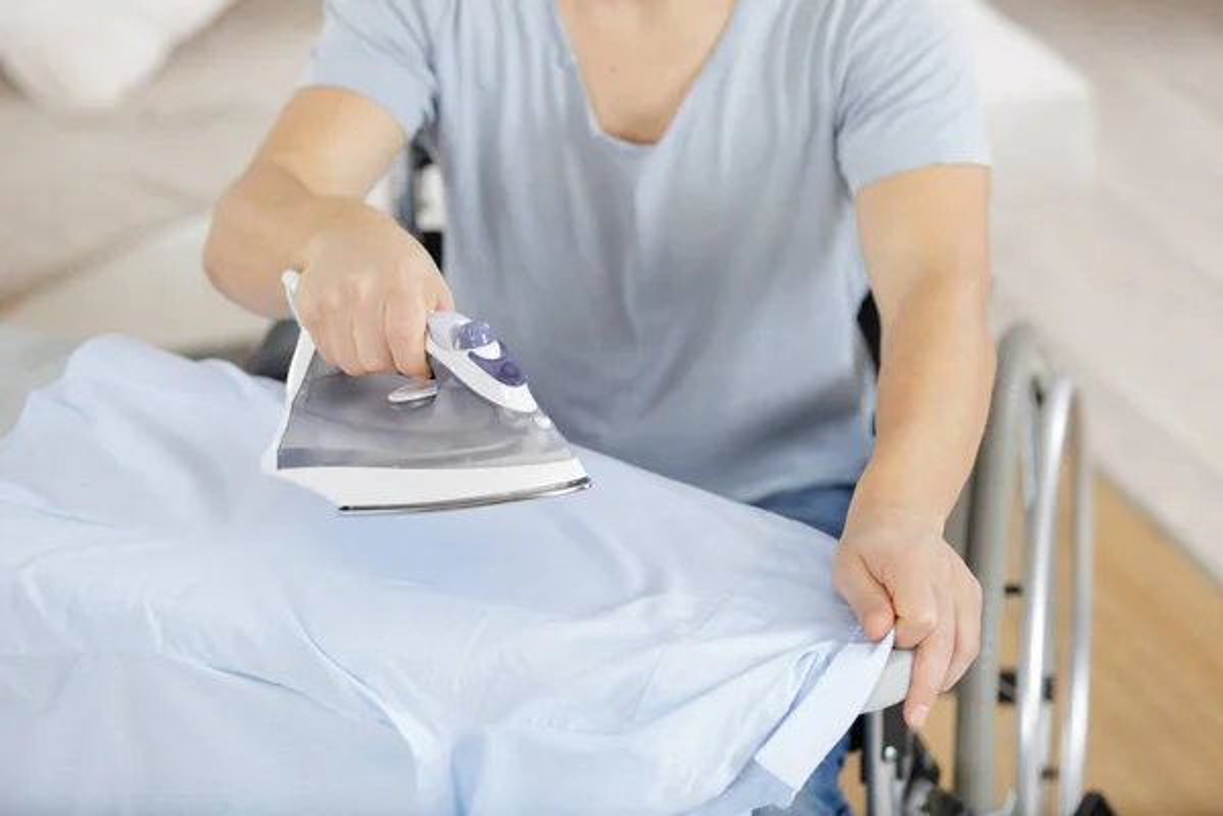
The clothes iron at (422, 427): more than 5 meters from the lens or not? No
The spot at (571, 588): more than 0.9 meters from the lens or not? Yes
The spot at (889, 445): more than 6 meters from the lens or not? No
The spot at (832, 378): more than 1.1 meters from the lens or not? Yes
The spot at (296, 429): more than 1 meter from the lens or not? Yes
